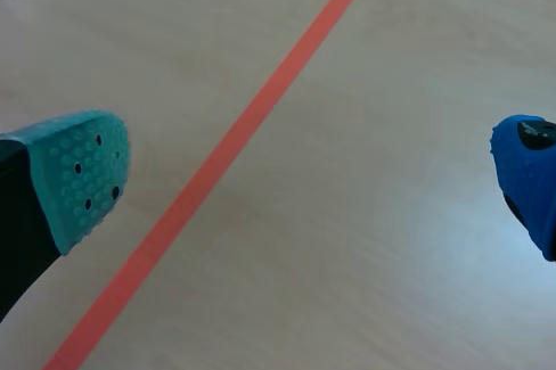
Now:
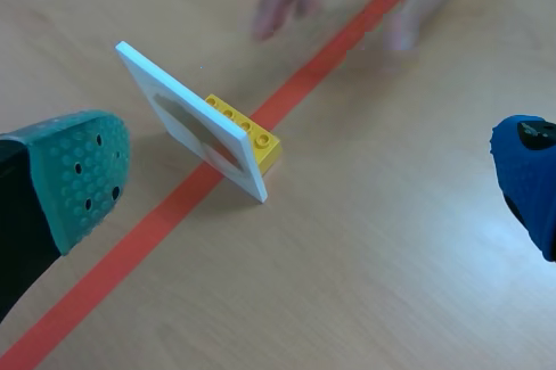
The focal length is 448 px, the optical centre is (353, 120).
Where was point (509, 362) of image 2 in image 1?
[491, 327]
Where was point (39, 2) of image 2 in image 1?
[6, 81]
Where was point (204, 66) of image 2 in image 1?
[167, 110]
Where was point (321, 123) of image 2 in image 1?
[282, 141]
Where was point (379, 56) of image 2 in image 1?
[328, 71]
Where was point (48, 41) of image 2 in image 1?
[19, 114]
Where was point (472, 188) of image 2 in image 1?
[431, 173]
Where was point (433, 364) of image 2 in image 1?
[419, 343]
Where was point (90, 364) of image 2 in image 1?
out of view
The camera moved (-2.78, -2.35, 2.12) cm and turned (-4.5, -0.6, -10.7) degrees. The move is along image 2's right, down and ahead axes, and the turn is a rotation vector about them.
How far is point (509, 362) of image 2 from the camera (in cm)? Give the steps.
In image 1: (491, 327)
Lens distortion: small
Without the rotation = (491, 327) rotated by (4.5, 0.6, 10.7) degrees = (455, 308)
Shift in x = 455 - 509 = -54 px
Pixels from centre = 455 - 353 = 102 px
Depth = (focal length * move right - pixels from centre * move ahead) / shift = (448 * (-2.78) - 102 * 2.12) / (-54) = (-1245.44 - 216.24) / (-54) = -1461.68 / (-54) = 27.1 cm
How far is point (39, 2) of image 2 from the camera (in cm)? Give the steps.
In image 1: (6, 81)
Lens distortion: too large to triangulate
Estimated depth ≈ 38.1 cm
